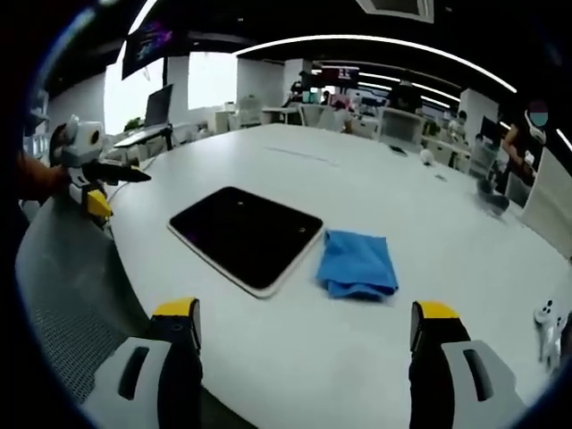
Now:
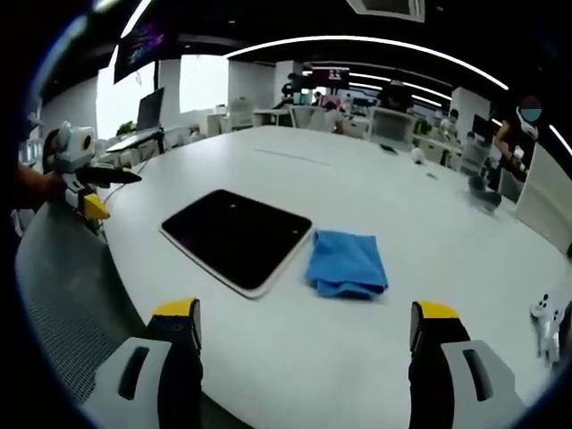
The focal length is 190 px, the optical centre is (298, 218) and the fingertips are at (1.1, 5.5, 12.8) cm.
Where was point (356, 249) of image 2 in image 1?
[367, 250]
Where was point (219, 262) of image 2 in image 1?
[227, 260]
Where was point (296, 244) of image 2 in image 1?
[307, 244]
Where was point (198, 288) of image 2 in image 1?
[207, 286]
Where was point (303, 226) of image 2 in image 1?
[313, 225]
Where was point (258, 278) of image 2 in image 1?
[268, 277]
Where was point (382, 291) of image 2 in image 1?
[392, 293]
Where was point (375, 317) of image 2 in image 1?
[383, 319]
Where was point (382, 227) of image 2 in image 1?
[391, 228]
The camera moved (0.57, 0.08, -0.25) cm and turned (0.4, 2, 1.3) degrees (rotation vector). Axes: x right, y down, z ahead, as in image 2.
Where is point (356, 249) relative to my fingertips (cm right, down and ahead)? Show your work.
Same point in image 1: (367, 250)
Lens distortion: small
With the camera's turn undone = (367, 250) rotated by (-0.4, -2, -1.3) degrees = (360, 249)
Parallax in x = 360 - 356 = 4 px, too small to triangulate
Depth ≈ 24.1 cm
Right of the camera ≈ 7.8 cm
Down from the camera ≈ 4.2 cm
From the fingertips = (right, down, depth) - fingertips = (7.8, 4.2, 24.1) - (1.1, 5.5, 12.8) = (6.7, -1.3, 11.3) cm
Would the fingertips close on that exact spot? no
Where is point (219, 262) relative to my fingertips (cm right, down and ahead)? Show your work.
Same point in image 1: (227, 260)
Lens distortion: small
With the camera's turn undone = (227, 260) rotated by (-0.4, -2, -1.3) degrees = (220, 264)
Parallax in y = 264 - 262 = 2 px, too small to triangulate
Depth ≈ 22.3 cm
Right of the camera ≈ -10.1 cm
Down from the camera ≈ 5.6 cm
From the fingertips = (right, down, depth) - fingertips = (-10.1, 5.6, 22.3) - (1.1, 5.5, 12.8) = (-11.2, 0.1, 9.5) cm
Would the fingertips close on that exact spot? no
